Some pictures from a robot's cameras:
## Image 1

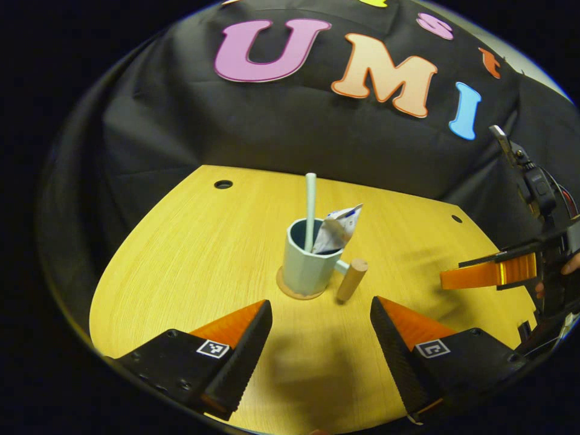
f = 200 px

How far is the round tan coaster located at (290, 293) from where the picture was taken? 26.1cm
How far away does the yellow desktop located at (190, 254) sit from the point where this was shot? 29.9cm
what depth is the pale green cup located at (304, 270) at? 22.1cm
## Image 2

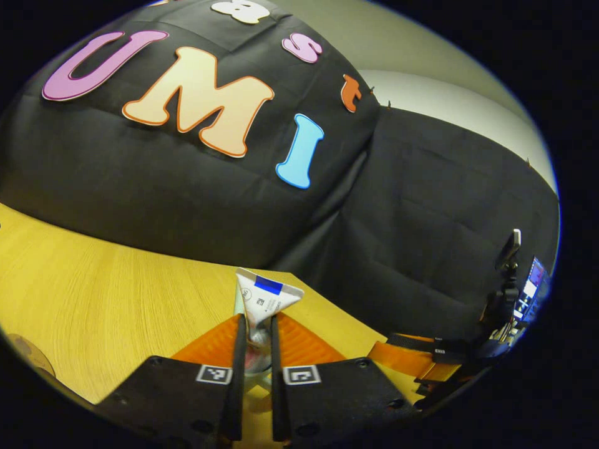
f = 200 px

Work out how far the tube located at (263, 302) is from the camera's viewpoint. 13.4cm
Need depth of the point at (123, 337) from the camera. 13.0cm
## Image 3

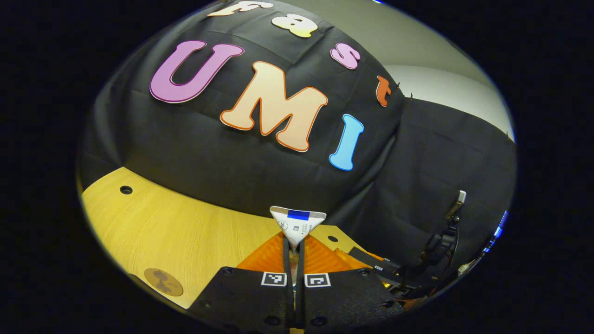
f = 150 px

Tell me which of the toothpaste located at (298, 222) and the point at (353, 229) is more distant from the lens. the point at (353, 229)
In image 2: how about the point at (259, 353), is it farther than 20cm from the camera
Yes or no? no
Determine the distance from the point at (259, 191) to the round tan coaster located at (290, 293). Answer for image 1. 31.9cm
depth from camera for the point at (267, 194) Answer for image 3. 54.0cm
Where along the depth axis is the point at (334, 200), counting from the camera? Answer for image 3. 68.1cm
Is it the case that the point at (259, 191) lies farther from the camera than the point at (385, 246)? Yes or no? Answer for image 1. yes
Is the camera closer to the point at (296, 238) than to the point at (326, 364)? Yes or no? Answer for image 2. no
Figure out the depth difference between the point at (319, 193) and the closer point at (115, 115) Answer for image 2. 48.8cm
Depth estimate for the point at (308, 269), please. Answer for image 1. 21.6cm
